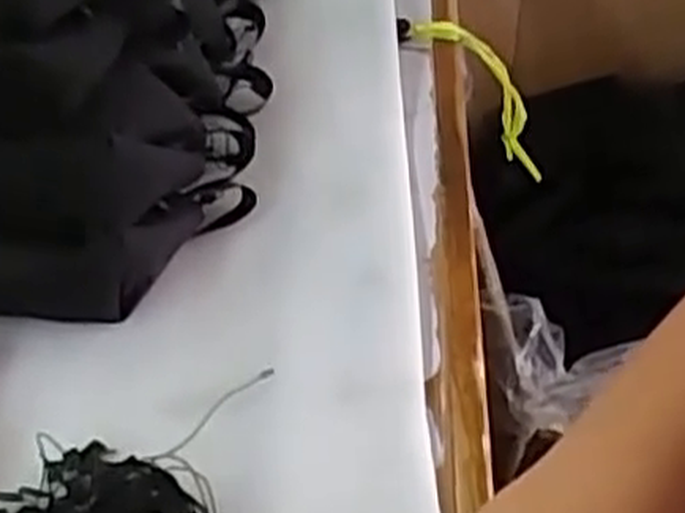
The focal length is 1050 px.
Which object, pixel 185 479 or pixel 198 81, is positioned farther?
pixel 198 81

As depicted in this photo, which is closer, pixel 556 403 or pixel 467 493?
pixel 467 493

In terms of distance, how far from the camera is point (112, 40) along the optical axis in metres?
0.525

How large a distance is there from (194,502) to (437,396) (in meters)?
0.128

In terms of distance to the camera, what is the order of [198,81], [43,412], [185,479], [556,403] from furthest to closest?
1. [556,403]
2. [198,81]
3. [43,412]
4. [185,479]

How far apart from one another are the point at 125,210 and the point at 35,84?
0.231ft

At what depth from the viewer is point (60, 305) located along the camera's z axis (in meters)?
0.545

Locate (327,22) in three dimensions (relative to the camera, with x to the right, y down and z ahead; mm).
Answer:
(-9, -150, 678)

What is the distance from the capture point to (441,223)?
0.592 m

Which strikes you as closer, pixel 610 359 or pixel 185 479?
pixel 185 479

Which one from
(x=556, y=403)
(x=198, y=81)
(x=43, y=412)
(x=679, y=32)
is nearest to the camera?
(x=43, y=412)

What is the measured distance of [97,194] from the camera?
50.9 centimetres

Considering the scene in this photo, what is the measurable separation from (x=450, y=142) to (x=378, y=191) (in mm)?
70

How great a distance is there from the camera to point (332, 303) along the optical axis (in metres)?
0.549

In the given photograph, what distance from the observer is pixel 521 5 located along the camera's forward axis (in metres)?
1.060

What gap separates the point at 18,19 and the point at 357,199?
196 mm

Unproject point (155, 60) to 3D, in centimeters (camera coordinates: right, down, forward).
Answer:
(-9.5, -10.1, 55.6)

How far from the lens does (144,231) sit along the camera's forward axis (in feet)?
1.735

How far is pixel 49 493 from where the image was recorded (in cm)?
48.4

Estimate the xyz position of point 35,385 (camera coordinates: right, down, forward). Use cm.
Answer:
(-14.4, 6.1, 52.7)

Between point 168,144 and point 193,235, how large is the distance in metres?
0.052

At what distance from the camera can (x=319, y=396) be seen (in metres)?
0.511

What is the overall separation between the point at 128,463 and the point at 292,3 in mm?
318
